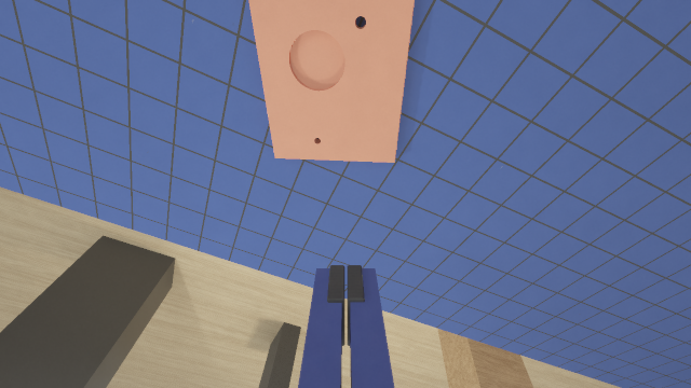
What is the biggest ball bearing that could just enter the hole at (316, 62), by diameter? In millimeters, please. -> 41 mm
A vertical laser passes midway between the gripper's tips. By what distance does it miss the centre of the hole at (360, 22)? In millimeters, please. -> 86 mm
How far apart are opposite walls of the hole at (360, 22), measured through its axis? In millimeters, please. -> 8 mm
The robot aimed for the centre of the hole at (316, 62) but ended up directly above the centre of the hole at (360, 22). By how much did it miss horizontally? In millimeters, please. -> 40 mm
